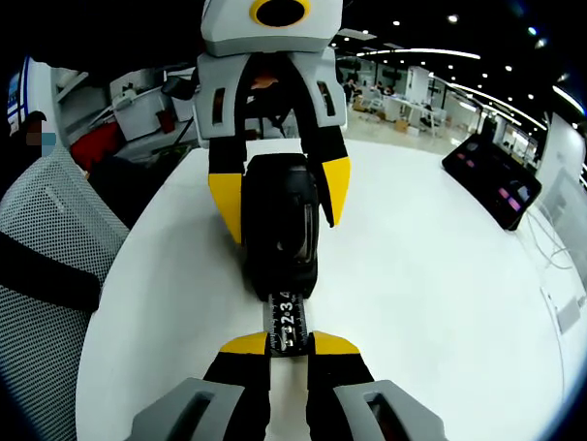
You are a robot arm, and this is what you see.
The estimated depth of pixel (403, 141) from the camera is 101.1 inches.
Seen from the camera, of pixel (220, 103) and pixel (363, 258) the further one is pixel (363, 258).
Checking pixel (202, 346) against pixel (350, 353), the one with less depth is pixel (350, 353).
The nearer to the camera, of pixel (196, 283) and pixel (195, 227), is pixel (196, 283).
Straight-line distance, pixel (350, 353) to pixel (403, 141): 126.3 inches.
